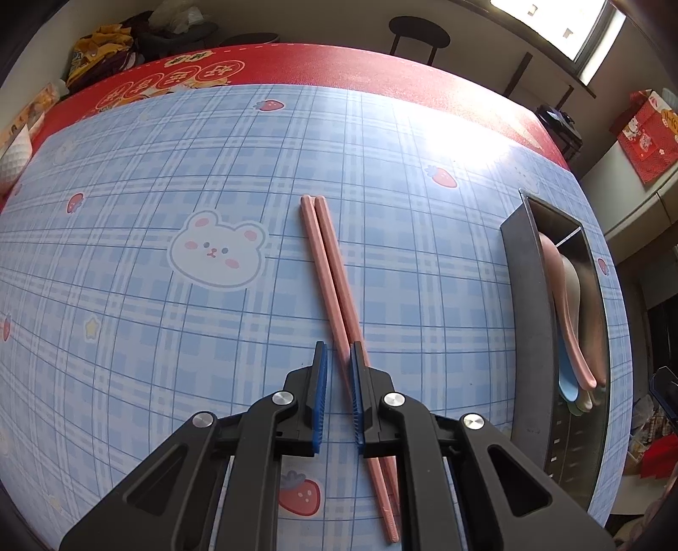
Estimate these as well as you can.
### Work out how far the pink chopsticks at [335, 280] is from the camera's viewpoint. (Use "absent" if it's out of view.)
About 14.8cm

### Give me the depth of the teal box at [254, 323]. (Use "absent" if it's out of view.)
absent

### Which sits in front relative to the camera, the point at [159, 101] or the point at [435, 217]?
The point at [435, 217]

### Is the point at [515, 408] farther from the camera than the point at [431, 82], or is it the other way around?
The point at [431, 82]

